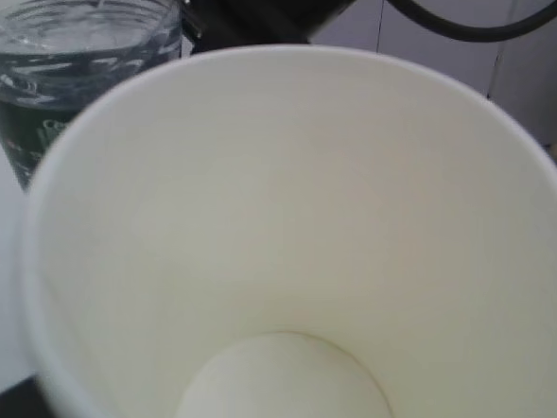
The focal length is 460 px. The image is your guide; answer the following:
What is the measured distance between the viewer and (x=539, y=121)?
1.609m

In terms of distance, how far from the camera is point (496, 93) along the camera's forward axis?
1555 millimetres

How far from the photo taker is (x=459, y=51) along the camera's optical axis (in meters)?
1.489

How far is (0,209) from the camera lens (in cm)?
38.2

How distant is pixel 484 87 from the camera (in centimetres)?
155.0

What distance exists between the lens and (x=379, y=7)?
4.882 ft

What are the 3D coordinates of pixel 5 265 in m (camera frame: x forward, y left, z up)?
(0.329, 0.191, -0.039)

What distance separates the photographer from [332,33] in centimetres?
156.7

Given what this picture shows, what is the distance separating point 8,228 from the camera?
0.362 meters

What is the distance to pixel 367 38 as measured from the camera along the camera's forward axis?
156.0 cm
